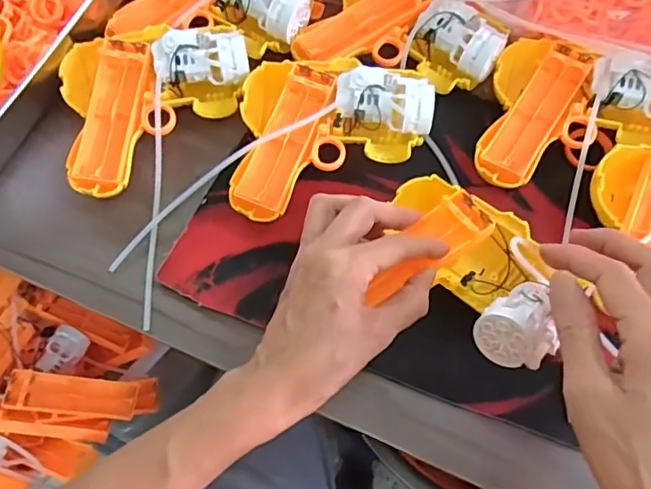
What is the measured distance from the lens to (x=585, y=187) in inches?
14.57

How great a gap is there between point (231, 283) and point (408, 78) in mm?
190

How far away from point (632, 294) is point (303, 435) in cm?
34.4

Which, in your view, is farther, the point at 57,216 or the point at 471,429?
the point at 57,216

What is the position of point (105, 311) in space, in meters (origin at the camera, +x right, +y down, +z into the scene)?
(-0.144, 0.044, 0.348)

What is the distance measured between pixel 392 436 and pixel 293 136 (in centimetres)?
21.0

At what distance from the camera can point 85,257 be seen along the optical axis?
0.37 m

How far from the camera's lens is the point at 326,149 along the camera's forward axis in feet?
1.23

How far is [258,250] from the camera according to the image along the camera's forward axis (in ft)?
1.21

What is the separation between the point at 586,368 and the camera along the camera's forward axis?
24.3 cm

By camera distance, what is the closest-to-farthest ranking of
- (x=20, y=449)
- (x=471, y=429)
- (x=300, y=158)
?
(x=471, y=429) < (x=300, y=158) < (x=20, y=449)

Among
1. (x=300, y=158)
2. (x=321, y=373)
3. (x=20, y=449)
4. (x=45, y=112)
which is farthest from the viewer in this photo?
(x=20, y=449)

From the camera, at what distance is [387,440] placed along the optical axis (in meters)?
0.33

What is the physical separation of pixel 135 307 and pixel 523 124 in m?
0.30

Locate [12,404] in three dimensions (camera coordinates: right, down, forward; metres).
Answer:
(-0.278, 0.142, 0.473)

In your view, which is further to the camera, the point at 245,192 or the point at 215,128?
the point at 215,128

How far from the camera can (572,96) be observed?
0.38 meters

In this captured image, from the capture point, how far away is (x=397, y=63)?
41.0 centimetres

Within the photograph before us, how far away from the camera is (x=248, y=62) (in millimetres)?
395

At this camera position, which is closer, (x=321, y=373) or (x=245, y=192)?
(x=321, y=373)

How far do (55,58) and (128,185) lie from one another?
0.10 m

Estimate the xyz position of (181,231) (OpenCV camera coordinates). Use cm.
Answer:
(-10.1, -0.9, 37.3)
